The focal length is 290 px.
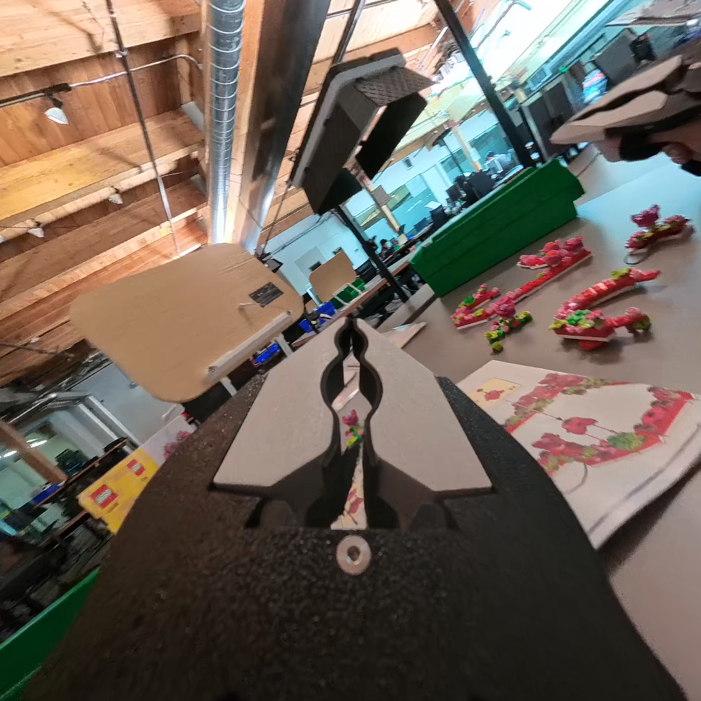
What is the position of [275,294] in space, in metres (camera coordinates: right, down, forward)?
(-0.159, -0.119, 0.623)

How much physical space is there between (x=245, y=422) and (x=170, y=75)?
417.3cm

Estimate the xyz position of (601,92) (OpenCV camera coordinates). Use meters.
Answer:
(2.821, -2.899, 3.305)

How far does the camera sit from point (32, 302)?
14.072ft

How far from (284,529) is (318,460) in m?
0.018

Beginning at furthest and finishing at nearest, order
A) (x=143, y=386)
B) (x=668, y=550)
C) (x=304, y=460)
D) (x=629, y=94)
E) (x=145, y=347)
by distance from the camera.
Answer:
(x=145, y=347) → (x=143, y=386) → (x=629, y=94) → (x=668, y=550) → (x=304, y=460)

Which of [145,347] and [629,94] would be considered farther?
[145,347]

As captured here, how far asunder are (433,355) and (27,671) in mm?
425

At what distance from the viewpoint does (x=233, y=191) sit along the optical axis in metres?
4.102

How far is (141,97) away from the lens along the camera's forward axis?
9.227 ft

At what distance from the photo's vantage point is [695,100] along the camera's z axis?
243 millimetres

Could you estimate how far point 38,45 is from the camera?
1716 millimetres

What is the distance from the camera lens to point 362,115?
1.602 ft

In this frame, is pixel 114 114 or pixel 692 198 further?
pixel 114 114

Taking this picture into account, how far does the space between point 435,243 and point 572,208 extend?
0.720 feet

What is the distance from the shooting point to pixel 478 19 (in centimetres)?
475.9

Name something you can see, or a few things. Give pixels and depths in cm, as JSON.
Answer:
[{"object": "instruction booklet", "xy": [592, 425], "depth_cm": 16.8}, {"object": "bench", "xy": [569, 341], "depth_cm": 24.5}, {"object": "green bin", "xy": [500, 235], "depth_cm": 53.1}]

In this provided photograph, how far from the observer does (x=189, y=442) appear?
73mm
